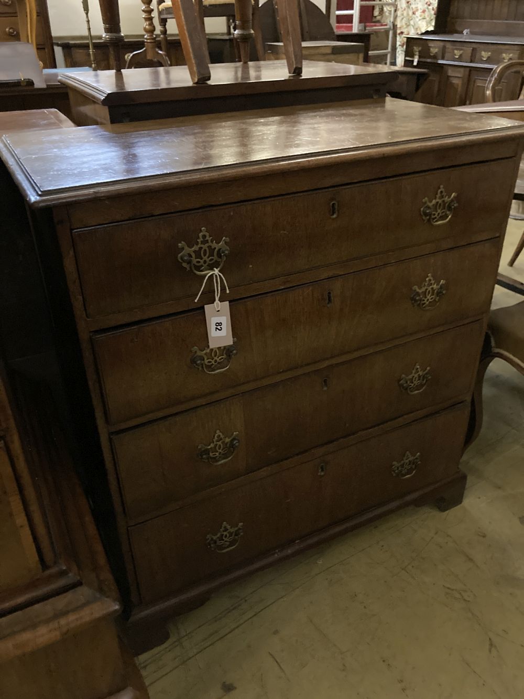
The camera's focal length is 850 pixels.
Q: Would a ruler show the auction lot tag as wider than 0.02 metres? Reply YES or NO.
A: YES
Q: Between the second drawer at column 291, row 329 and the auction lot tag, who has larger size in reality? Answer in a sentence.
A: The bigger one is the second drawer.
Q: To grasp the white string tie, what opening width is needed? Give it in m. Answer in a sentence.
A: I'd put it at 0.05 metres.
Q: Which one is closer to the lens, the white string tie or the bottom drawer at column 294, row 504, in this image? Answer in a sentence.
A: It's the white string tie.
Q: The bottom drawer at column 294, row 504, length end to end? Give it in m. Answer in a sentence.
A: It's about 0.76 metres long.
